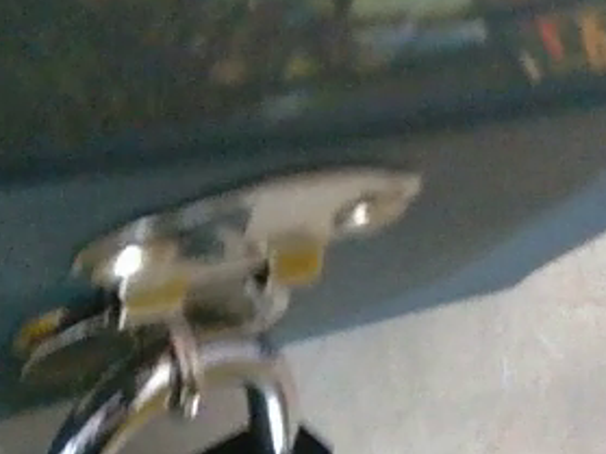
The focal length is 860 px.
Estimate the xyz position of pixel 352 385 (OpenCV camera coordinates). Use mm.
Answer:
(7, 23, 123)

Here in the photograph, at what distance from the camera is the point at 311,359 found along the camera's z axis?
12.1 centimetres

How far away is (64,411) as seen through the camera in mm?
104

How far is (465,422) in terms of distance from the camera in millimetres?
128

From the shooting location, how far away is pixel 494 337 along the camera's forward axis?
0.137 meters

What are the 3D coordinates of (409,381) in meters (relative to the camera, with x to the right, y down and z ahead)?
(0.016, 0.023, 0.127)

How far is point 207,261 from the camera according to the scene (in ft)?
0.198

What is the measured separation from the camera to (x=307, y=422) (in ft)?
0.384

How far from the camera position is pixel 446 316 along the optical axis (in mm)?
134

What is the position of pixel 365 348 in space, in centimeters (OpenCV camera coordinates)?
(0.9, 1.8, 12.6)

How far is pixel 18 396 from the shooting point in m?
0.090

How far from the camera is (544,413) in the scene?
135mm
